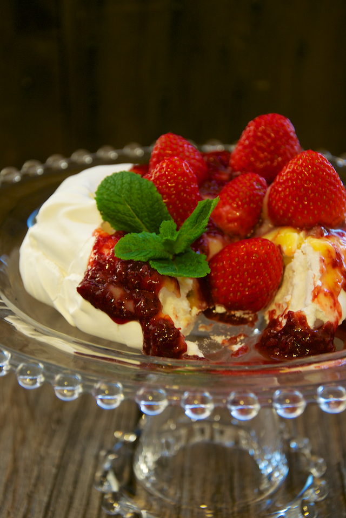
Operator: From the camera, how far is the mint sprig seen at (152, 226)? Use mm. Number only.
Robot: 349
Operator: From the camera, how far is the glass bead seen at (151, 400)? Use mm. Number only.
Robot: 283
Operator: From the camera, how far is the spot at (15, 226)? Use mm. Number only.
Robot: 407
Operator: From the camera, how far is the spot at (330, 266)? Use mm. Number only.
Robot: 334
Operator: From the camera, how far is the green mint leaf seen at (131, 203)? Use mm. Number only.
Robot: 346
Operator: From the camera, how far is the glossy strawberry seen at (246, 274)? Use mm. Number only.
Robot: 337
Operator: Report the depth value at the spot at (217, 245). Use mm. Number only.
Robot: 357
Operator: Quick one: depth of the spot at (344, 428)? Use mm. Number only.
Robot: 427
